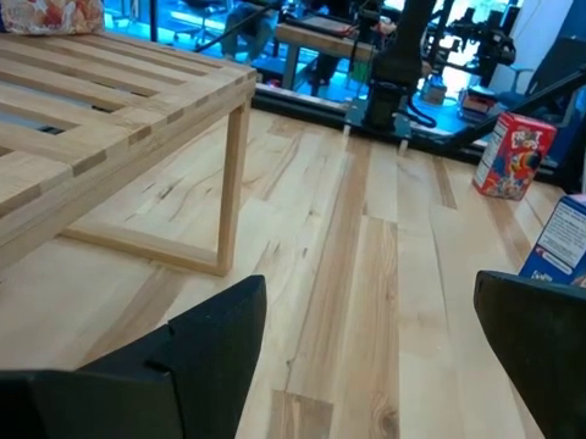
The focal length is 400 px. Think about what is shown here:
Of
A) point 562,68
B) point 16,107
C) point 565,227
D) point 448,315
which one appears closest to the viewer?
point 16,107

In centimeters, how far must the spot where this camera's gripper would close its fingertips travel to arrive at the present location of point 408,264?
32.2

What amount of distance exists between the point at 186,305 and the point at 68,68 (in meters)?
0.182

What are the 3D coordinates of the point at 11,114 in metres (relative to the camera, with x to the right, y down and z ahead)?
(-0.102, -0.038, 0.154)

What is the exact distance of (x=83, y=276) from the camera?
323 millimetres

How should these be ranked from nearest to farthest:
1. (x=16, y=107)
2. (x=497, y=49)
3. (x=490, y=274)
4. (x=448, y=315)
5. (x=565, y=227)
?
(x=490, y=274), (x=16, y=107), (x=565, y=227), (x=448, y=315), (x=497, y=49)

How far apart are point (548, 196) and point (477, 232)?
10.78 inches

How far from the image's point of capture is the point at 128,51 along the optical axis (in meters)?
0.242

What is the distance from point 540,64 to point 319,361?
158.31 inches

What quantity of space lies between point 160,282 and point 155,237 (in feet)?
0.189

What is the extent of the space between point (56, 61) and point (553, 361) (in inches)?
9.02

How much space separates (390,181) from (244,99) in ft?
1.233

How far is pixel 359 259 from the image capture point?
1.324 ft

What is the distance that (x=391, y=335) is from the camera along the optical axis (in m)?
0.318

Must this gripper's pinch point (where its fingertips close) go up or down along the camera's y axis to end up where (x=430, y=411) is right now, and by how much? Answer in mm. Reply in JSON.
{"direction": "down", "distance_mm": 113}

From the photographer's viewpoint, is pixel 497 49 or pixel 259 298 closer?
pixel 259 298

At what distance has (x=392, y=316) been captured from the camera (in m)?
0.338

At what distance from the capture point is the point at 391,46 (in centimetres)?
64.1

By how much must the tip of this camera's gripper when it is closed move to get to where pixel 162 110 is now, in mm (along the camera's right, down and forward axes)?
(-76, -66, 66)

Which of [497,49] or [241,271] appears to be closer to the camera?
[241,271]

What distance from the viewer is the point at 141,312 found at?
300 millimetres

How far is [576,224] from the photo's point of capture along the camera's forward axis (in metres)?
0.301

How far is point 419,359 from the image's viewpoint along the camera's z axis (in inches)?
11.81

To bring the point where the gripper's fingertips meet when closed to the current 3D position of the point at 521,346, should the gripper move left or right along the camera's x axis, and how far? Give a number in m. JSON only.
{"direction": "right", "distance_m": 0.027}

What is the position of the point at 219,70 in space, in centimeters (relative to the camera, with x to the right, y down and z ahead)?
(-4.5, -9.2, 25.0)

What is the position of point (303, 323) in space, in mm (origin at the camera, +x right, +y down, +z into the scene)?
(9, 83, 314)

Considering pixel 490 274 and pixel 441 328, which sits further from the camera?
pixel 441 328
